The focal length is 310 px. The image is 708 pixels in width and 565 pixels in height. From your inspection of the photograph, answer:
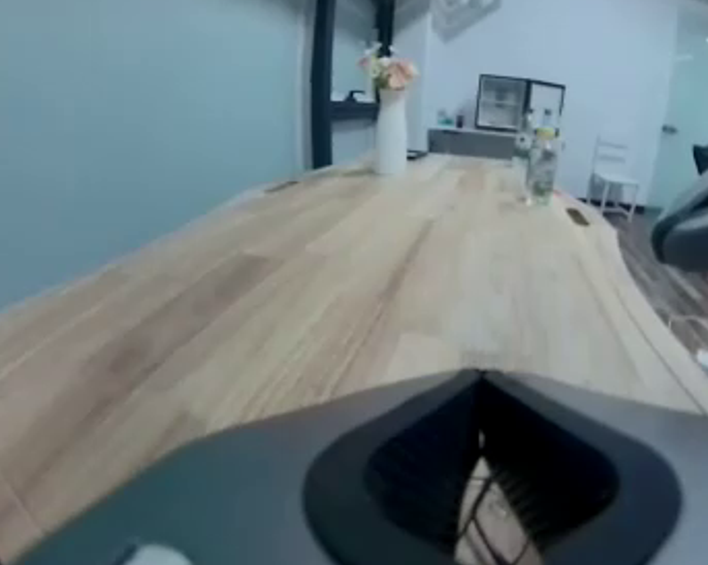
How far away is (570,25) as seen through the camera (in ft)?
6.59

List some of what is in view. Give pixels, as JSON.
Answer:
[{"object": "glasses", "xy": [498, 545]}]

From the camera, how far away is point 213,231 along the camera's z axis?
0.54 meters

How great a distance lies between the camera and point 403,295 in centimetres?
34.6

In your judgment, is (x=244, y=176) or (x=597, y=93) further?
(x=597, y=93)

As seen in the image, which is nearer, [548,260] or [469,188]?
[548,260]

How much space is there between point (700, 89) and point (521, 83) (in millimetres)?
2372

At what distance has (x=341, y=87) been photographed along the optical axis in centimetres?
179.0

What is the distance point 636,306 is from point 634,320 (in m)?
0.04

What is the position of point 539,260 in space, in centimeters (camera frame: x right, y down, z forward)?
(25.4, -2.4, 38.2)

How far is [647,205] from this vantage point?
2.46 m

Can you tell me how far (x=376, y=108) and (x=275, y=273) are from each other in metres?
2.23

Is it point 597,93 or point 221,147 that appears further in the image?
point 597,93

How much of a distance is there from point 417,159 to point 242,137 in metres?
0.69

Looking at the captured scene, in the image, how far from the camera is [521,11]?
217.8cm

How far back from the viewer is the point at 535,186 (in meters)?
0.59

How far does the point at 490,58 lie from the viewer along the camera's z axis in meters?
2.56

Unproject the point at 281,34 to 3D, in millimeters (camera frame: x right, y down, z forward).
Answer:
(-399, -1036, 1162)
